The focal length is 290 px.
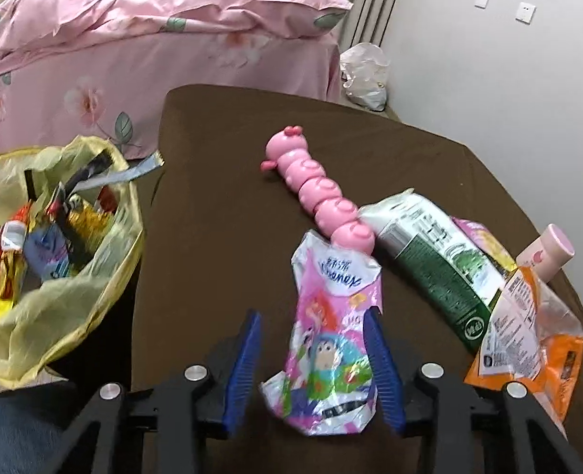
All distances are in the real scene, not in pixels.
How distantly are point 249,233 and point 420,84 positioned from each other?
5.407 feet

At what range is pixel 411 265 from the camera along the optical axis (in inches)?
7.89

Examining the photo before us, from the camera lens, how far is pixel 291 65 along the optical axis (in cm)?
44.6

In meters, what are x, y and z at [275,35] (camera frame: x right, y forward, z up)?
(-0.032, 0.406, 0.335)

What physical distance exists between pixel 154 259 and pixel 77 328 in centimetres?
7.7

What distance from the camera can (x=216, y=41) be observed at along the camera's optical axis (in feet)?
1.317

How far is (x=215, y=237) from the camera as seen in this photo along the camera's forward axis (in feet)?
0.635

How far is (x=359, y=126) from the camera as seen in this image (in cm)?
38.9

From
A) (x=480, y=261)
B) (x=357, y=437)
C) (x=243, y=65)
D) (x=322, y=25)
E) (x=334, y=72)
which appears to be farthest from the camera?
(x=334, y=72)

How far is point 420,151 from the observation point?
40.2 centimetres

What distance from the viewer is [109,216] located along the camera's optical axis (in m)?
0.212

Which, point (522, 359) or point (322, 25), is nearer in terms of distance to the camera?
point (522, 359)

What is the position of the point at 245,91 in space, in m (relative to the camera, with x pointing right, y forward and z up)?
(-0.067, 0.379, 0.206)

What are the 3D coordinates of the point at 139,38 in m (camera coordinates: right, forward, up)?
(-0.268, 0.371, 0.342)

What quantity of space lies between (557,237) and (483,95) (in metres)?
1.031

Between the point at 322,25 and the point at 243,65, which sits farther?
the point at 243,65

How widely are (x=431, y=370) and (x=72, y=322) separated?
208mm

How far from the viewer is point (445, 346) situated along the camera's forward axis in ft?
0.582

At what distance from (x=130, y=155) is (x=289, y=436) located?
59.9 centimetres

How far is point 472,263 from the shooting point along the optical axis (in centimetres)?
19.6

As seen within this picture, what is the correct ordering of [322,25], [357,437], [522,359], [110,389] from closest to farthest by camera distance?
[110,389], [357,437], [522,359], [322,25]

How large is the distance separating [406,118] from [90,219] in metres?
1.733
